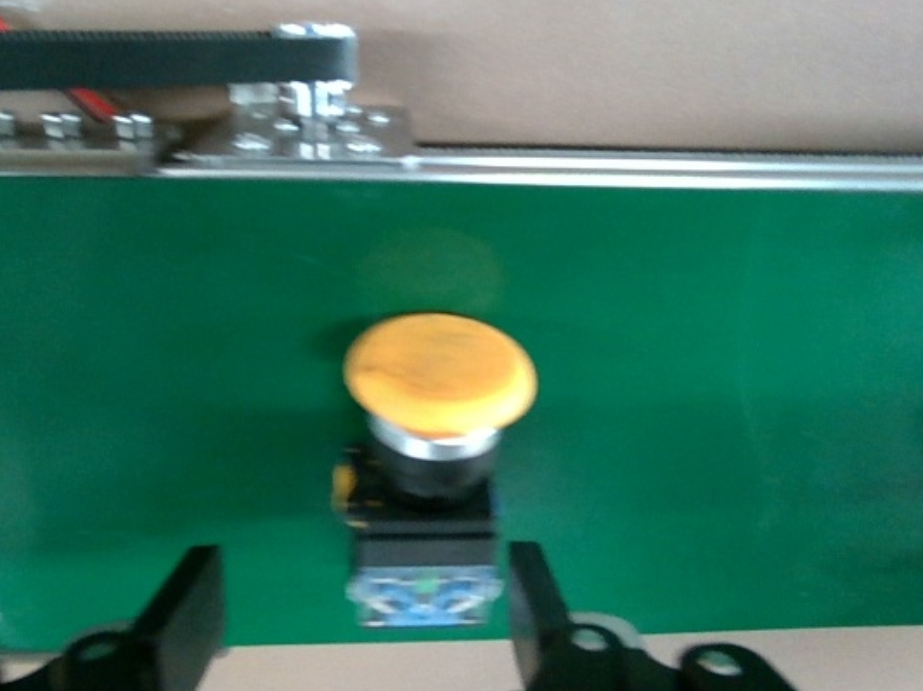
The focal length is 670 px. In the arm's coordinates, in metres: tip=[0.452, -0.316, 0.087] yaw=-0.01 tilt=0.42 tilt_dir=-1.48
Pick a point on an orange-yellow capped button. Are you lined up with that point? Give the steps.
Orange-yellow capped button: pixel (440, 373)
Spot straight below the gripper: (366, 573)
Offset right in the image ≈ 0.018 m
Offset up in the image ≈ 0.050 m
Image right, in the arm's axes = (cos(yaw), sin(yaw)) = (cos(-0.01), sin(-0.01)) = (1.000, -0.010)
Image up, in the arm's axes = (-sin(yaw), cos(yaw)) = (0.010, 1.000)
Move = offset right × image right + offset up × image up = 0.018 × (1.000, -0.010) + 0.050 × (0.010, 1.000) = (0.018, 0.050) m
New position = tip + move = (0.452, -0.316) + (0.018, 0.050) = (0.470, -0.266) m
Length of the move = √(0.018² + 0.050²) = 0.053 m
Lined up (within 0.02 m)? 0.053 ≥ 0.02, so no
